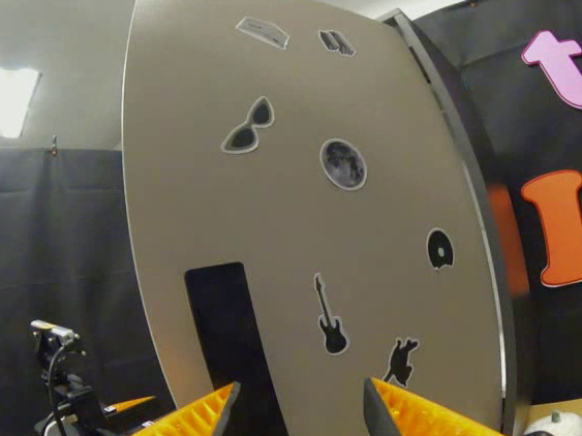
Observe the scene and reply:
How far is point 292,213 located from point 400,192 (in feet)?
0.326

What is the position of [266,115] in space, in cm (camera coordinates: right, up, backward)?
(-1.5, 6.9, -18.7)

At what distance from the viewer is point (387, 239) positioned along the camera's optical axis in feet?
0.702

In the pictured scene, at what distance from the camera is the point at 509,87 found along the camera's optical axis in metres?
0.514

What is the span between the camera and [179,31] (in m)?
0.170

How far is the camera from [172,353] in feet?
0.406

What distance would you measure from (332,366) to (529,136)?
23.88 inches

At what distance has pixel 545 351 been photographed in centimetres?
45.3

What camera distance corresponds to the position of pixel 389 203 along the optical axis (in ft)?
0.737

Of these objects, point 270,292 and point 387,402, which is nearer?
point 387,402

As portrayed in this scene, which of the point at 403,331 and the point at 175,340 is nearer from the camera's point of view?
the point at 175,340

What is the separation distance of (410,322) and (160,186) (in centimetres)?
18.4

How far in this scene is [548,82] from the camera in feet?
1.499

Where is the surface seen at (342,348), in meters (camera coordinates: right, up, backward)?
(0.029, -0.083, -0.172)

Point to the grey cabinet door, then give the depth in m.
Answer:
(303, 268), 0.173 m

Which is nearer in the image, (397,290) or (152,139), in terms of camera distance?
(152,139)

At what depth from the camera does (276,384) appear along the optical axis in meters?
0.145

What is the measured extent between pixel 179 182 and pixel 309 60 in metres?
0.153
